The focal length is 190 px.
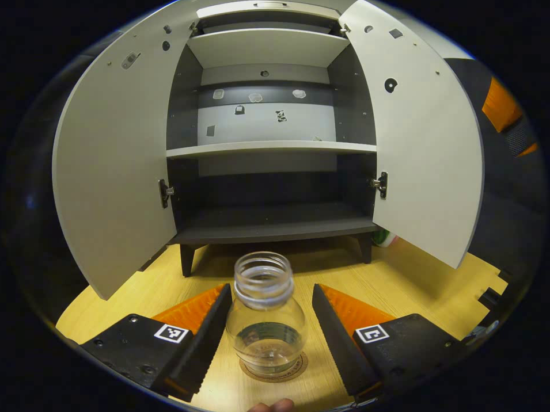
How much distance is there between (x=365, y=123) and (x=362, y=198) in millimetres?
235

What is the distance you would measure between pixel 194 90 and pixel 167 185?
16.69 inches

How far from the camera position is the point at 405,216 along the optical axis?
0.943 ft

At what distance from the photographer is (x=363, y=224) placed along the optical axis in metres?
0.396

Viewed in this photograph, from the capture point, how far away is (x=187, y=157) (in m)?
0.375

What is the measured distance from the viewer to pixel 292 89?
0.548 meters

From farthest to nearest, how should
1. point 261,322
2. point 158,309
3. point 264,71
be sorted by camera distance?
1. point 264,71
2. point 158,309
3. point 261,322

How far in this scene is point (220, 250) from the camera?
528 mm

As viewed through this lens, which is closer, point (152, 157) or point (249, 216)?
point (152, 157)

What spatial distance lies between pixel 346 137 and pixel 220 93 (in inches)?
18.62

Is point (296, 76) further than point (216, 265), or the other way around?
point (296, 76)

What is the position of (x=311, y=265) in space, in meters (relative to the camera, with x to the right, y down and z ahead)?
(0.096, 0.174, 0.446)

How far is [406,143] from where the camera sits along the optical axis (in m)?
0.260

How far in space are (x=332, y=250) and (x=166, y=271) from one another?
47.7cm

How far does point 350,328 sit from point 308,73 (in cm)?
81.3

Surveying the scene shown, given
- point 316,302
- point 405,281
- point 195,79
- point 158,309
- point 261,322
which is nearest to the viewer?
point 261,322

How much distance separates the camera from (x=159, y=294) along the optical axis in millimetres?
308

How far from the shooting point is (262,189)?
23.87 inches

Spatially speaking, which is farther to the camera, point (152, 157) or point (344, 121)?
point (344, 121)

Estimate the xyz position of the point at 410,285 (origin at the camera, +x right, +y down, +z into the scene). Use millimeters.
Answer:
(324, 212, 311)

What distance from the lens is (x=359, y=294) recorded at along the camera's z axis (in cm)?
31.9

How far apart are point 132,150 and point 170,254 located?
0.413 meters

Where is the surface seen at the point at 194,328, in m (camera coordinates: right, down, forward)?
(-0.044, 0.077, 0.073)
